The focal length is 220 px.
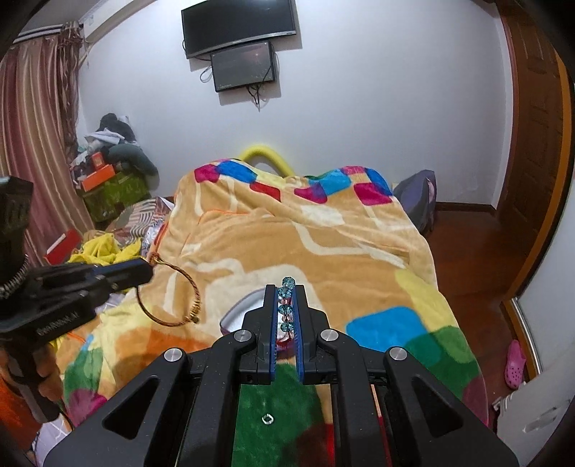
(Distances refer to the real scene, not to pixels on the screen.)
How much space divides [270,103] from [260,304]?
4.373 feet

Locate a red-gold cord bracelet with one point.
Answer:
(172,299)

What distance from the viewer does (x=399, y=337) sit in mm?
224

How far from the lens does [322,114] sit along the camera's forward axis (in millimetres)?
1237

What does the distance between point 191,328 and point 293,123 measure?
1357 mm

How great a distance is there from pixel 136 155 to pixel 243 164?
3.853ft

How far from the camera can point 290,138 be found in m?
1.363

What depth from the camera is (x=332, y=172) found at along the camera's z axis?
0.786 m

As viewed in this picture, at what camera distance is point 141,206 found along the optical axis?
1076mm

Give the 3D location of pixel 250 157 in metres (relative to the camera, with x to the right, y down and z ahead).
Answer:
(-0.203, -0.547, 1.444)

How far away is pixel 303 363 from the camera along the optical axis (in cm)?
6.6

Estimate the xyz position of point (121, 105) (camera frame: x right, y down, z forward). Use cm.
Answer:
(-133.3, -111.6, 125.2)

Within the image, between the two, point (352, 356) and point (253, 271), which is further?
point (253, 271)

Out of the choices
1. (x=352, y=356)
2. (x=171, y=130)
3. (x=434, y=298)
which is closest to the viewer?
(x=352, y=356)

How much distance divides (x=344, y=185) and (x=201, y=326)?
618mm

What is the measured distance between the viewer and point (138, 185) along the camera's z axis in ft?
5.101

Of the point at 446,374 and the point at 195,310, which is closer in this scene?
the point at 446,374

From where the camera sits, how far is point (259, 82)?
1109 millimetres

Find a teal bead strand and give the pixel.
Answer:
(286, 301)
